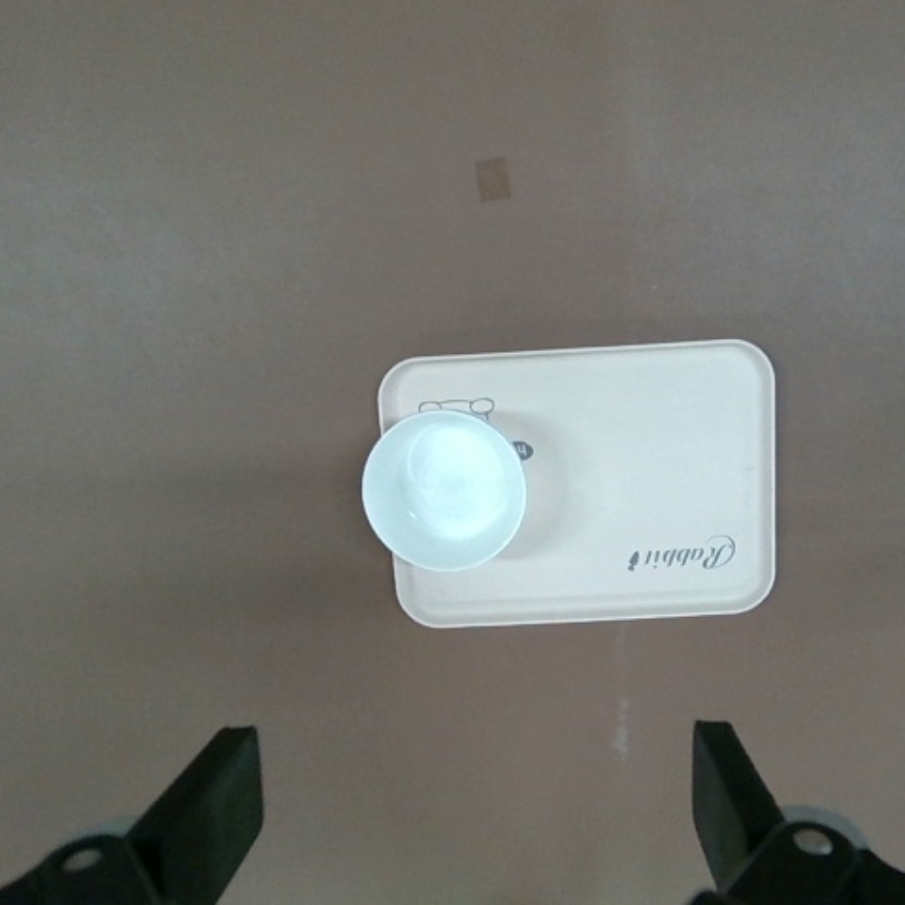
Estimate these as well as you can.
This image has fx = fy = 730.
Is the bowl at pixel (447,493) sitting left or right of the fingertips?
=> Left, judging by the image.
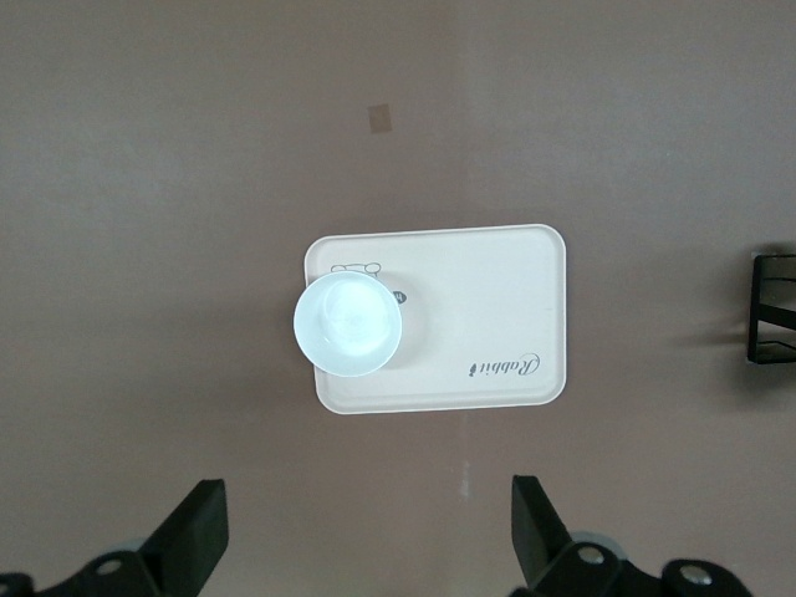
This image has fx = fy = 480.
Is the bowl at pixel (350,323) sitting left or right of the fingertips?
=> Left, judging by the image.
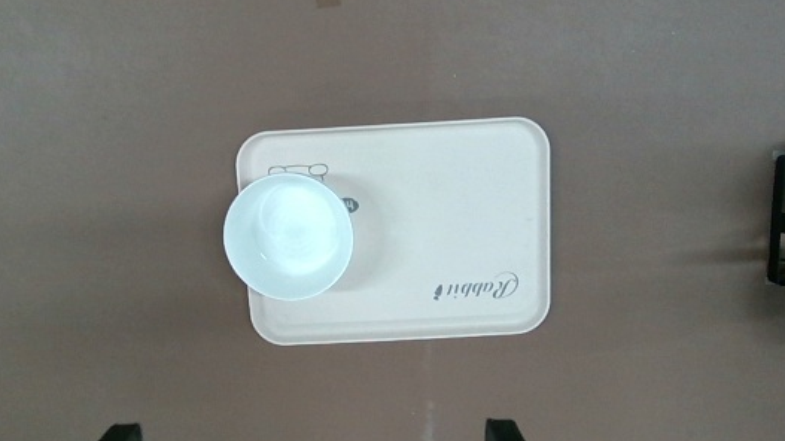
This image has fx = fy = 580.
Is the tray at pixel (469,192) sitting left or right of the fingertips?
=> Right, judging by the image.
